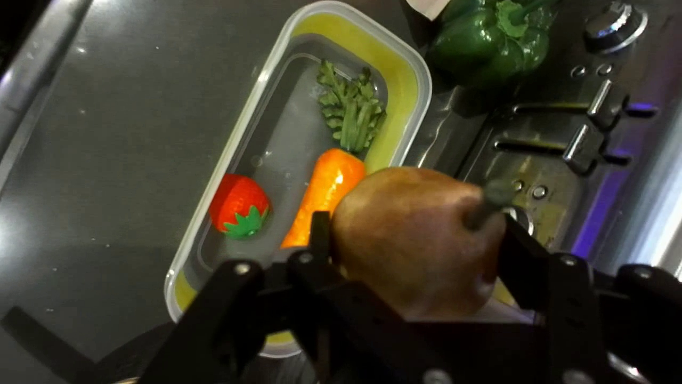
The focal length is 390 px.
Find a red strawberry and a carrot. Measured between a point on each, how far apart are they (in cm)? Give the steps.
Red strawberry: pixel (240, 204), depth ≈ 26.7 cm
Carrot: pixel (339, 167), depth ≈ 29.1 cm
Difference across the image ≈ 7.3 cm
Depth difference = 29.1 - 26.7 = 2.4 cm
Straight-line distance = √(difference across the image² + depth difference²) = √(7.3² + 2.4²) = 7.7 cm
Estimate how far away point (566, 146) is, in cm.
26.9
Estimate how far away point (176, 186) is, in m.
0.298
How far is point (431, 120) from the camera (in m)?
0.360
